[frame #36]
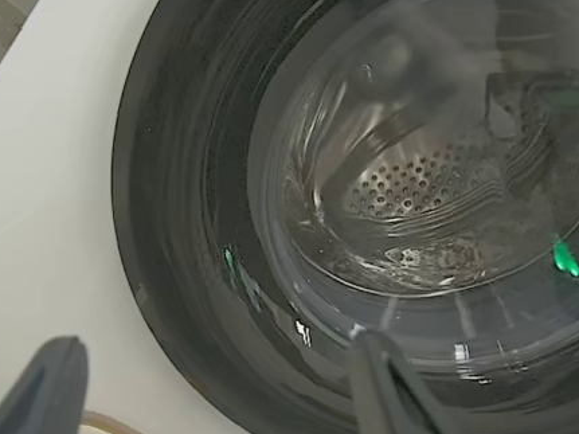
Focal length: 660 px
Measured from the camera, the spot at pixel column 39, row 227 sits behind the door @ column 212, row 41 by 7.8 cm.
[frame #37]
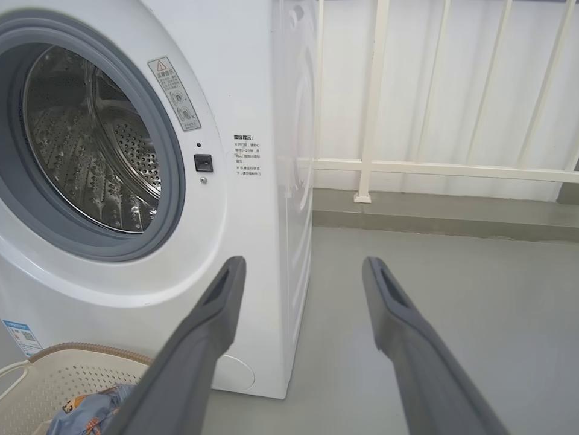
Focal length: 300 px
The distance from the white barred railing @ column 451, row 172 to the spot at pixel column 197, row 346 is 121.3 cm.
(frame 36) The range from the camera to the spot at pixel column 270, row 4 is 37.0 cm.
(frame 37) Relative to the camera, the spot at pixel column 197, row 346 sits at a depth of 6.5 cm.
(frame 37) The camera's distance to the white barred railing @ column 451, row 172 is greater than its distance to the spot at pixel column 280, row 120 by 75.6 cm.
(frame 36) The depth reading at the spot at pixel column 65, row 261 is 46.2 cm.
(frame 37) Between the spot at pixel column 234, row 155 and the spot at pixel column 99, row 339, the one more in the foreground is the spot at pixel column 234, row 155.
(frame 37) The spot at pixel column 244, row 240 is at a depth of 37.8 cm.
